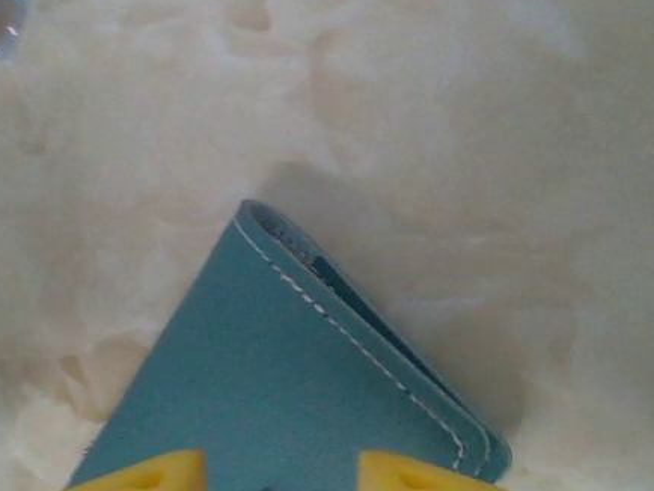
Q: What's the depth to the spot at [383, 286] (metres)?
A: roughly 0.133 m
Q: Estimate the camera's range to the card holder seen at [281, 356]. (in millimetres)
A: roughly 120 mm
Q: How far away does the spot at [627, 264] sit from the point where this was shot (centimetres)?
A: roughly 11.2 cm
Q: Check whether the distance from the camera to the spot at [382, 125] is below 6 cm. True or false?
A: false
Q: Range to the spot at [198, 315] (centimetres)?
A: roughly 13.1 cm
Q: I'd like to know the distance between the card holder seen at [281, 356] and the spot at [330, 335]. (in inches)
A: roughly 0.5 in
